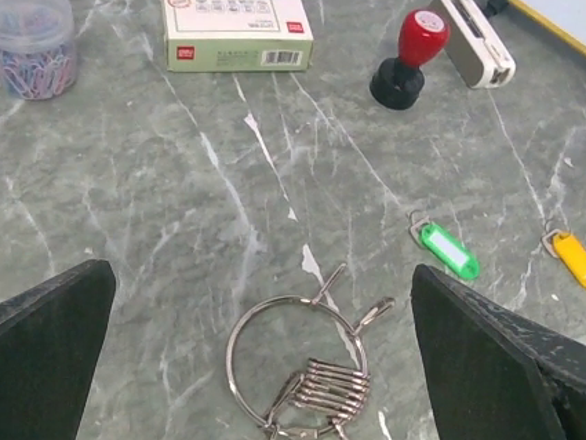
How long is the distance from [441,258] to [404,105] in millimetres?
141

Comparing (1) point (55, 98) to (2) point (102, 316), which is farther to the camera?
(1) point (55, 98)

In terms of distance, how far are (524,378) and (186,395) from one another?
0.770 feet

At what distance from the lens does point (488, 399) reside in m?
0.10

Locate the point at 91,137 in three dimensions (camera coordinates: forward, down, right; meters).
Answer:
(0.364, -0.056, -0.137)

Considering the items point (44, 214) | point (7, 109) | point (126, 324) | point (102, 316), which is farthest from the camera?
point (7, 109)

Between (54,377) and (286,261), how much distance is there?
0.24 metres

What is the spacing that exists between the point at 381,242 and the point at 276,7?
20.3 centimetres

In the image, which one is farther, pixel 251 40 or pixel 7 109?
pixel 251 40

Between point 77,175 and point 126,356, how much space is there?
0.411ft

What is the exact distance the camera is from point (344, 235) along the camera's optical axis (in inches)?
14.58

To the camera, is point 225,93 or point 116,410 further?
point 225,93

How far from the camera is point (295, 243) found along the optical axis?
35.8cm

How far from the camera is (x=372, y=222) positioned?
38.2 centimetres

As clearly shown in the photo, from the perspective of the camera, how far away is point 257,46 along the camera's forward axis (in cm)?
40.8

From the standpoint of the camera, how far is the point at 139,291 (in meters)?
0.32

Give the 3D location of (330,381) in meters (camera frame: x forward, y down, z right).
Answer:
(0.314, 0.093, 0.021)

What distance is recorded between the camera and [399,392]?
1.051 ft

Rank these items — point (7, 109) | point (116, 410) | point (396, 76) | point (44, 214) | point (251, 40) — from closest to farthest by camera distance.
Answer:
point (116, 410), point (44, 214), point (7, 109), point (251, 40), point (396, 76)

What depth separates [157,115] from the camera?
1.272 feet

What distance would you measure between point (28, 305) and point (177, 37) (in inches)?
12.49

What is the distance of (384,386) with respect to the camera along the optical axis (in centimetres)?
32.0

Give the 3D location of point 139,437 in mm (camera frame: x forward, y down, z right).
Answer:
(276, 112, -78)
